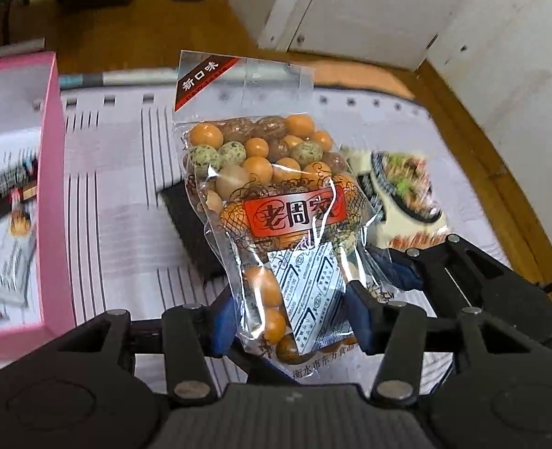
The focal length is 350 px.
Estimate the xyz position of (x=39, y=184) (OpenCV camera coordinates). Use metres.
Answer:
(-0.178, -0.028, 0.214)

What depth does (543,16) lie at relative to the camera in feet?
3.217

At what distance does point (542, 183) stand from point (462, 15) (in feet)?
3.114

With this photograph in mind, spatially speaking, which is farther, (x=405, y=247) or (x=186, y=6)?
(x=186, y=6)

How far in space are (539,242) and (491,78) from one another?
83.9 centimetres

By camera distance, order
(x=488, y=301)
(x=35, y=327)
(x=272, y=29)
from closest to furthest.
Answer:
(x=488, y=301) → (x=35, y=327) → (x=272, y=29)

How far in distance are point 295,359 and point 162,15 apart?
1.549 m

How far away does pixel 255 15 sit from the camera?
1283mm

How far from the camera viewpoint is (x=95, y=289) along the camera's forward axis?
297mm

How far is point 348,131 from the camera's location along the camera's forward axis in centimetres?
51.9

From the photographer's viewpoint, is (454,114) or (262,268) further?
(454,114)

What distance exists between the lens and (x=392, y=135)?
55.2 cm

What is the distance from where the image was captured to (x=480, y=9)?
49.49 inches

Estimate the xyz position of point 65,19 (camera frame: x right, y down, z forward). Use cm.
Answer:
(-89.6, -84.2, 105.5)

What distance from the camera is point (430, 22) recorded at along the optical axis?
1.417 m

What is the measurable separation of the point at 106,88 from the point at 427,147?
1.775 feet

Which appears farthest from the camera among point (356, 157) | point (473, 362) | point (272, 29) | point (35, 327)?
point (272, 29)

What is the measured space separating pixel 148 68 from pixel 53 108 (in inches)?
36.43

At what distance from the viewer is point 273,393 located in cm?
6.1

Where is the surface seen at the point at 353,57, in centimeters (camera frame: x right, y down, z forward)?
(37.5, -81.9, 153.3)

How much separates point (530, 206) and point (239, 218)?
66.51 inches

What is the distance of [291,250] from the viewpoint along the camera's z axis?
15.0 cm

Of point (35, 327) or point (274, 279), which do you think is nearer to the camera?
point (274, 279)
